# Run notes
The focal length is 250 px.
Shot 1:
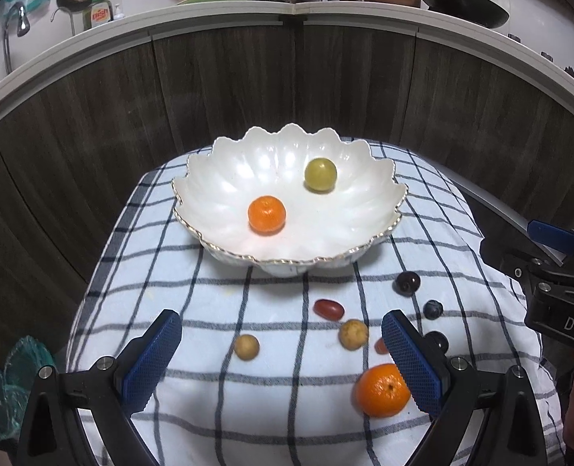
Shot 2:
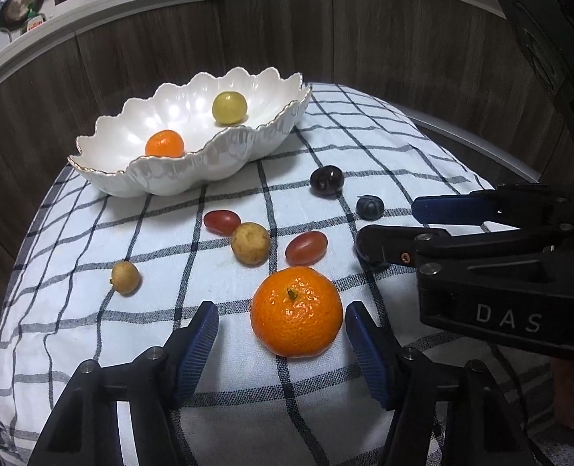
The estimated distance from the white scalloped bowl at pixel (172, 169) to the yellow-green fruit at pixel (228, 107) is 165 mm.
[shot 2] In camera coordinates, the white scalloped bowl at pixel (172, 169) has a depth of 156 mm.
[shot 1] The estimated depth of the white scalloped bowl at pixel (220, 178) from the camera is 346 mm.
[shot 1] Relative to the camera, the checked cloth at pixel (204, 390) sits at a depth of 170 mm.
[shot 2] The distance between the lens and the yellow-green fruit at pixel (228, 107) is 276 mm.
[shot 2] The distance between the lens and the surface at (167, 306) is 140 mm.
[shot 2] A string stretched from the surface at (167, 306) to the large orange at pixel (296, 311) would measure 92 mm.
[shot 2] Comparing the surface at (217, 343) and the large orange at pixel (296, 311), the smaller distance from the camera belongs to the large orange at pixel (296, 311).
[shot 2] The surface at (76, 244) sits 180 mm from the camera.
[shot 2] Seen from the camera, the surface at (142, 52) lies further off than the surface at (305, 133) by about 136 mm.
